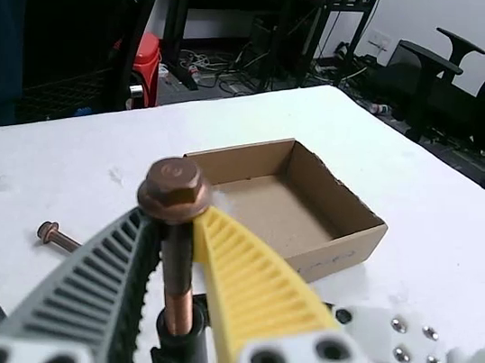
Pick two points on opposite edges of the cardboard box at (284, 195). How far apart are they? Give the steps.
True size ~ 17.2 cm
Edges: (228, 148), (362, 261)
Size in pixels = sqrt((362 - 228)**2 + (261 - 148)**2) = 175 px
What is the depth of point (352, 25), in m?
2.790
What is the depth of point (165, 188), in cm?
10.8
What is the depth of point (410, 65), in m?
1.950
